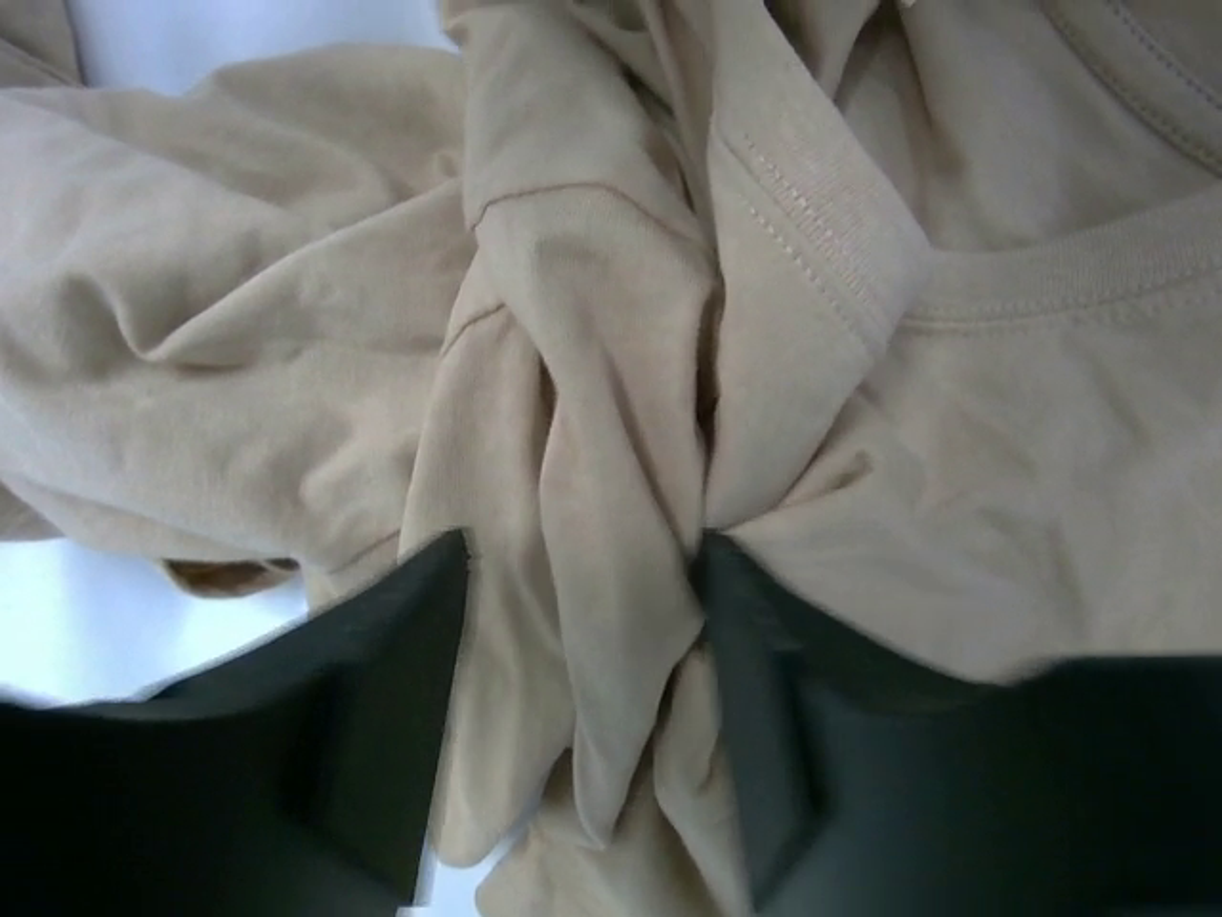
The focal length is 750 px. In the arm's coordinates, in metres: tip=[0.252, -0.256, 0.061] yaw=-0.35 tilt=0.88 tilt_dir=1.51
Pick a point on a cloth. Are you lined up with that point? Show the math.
Cloth: at (837, 285)
Where the gripper would land, going straight down: (584, 552)
Gap right in the picture ≈ 0.047 m
Gap up in the picture ≈ 0.051 m
Picture right, in the arm's axes = (cos(yaw), sin(yaw)) = (cos(-0.35), sin(-0.35)) = (0.939, -0.343)
Picture up, in the arm's axes = (-sin(yaw), cos(yaw)) = (0.343, 0.939)
Move = gap right × picture right + gap up × picture up = 0.047 × (0.939, -0.343) + 0.051 × (0.343, 0.939) = (0.062, 0.032) m
Goal = tip + move = (0.252, -0.256) + (0.062, 0.032) = (0.314, -0.224) m
Length of the move = √(0.062² + 0.032²) = 0.070 m
Lined up (within 0.02 m)? 0.070 ≥ 0.02, so no
